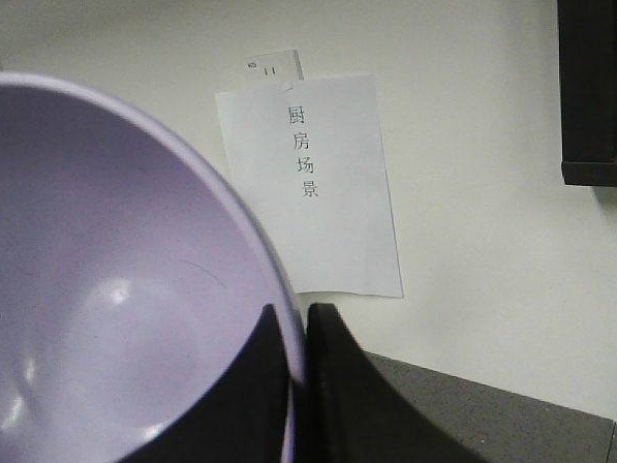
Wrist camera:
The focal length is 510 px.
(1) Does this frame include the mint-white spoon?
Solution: no
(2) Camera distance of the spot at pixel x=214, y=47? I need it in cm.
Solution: The distance from the camera to the spot at pixel x=214, y=47 is 68.9 cm.
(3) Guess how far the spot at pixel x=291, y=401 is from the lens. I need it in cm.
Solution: Seen from the camera, the spot at pixel x=291, y=401 lies at a depth of 10.1 cm.
